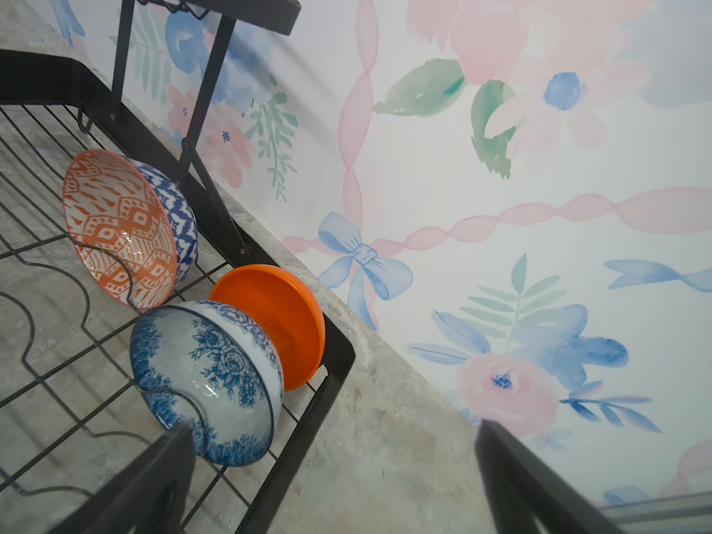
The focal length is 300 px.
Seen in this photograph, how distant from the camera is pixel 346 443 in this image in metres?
0.32

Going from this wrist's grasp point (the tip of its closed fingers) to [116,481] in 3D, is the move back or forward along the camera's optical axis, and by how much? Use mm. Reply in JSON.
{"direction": "back", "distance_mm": 28}

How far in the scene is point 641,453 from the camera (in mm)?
409

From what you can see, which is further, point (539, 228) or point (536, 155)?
point (539, 228)

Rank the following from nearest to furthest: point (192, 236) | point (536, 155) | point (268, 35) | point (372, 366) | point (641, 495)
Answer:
point (192, 236) → point (536, 155) → point (268, 35) → point (372, 366) → point (641, 495)

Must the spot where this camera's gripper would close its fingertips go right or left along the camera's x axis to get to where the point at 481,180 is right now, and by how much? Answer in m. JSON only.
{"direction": "right", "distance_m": 0.141}

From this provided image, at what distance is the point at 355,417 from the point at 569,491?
303 millimetres

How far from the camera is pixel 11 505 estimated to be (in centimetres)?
15.9

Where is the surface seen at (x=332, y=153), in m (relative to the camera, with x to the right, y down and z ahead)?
(-0.031, -0.130, 0.365)

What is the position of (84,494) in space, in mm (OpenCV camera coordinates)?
(-173, 136, 179)

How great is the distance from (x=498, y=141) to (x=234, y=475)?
374 millimetres

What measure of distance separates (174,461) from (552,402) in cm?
47.7

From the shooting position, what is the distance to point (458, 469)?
39.9 cm

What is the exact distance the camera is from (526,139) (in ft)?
1.00

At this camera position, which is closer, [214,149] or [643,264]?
[643,264]

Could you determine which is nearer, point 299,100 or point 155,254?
point 155,254

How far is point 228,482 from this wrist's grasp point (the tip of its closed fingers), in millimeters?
186

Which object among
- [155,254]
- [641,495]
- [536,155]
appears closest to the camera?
[155,254]

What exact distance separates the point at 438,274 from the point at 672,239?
0.709ft

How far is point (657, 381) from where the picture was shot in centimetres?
36.5

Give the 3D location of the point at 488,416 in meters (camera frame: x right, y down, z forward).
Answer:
(0.196, 0.210, 0.461)

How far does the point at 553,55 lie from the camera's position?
10.76 inches

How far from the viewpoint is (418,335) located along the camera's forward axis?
440 millimetres

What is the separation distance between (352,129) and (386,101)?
0.05 metres

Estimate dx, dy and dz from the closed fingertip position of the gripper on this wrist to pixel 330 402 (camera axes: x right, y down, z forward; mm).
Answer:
(-16, 57, 159)

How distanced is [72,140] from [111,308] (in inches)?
8.03

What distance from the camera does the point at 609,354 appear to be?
0.37m
